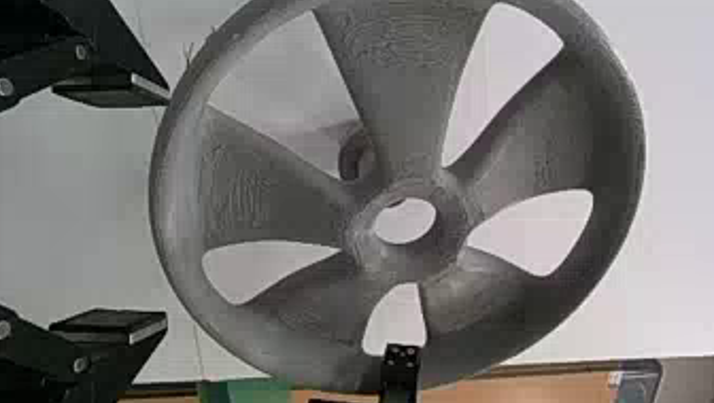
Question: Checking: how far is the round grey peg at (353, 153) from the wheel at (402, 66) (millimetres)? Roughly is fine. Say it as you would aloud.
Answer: one hundred twenty-nine millimetres

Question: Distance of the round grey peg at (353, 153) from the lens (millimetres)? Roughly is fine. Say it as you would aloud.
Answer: three hundred fifty-five millimetres

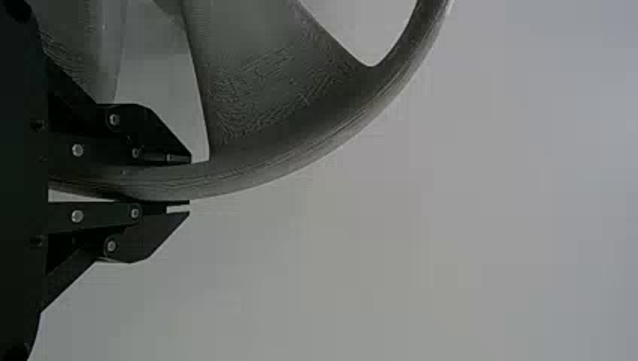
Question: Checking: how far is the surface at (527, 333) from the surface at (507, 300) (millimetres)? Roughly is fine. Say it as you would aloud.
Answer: thirty millimetres

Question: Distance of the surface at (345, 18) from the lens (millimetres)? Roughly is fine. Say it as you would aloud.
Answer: two hundred sixty-two millimetres

